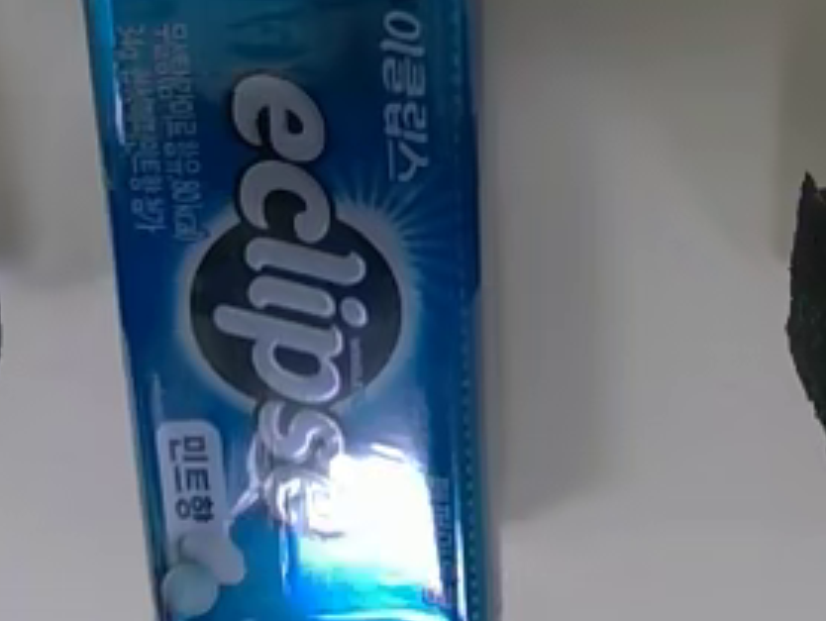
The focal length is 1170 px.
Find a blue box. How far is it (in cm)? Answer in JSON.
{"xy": [286, 93], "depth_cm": 11.3}
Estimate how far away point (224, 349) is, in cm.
11.8
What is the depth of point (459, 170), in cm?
11.6
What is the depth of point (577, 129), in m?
0.137
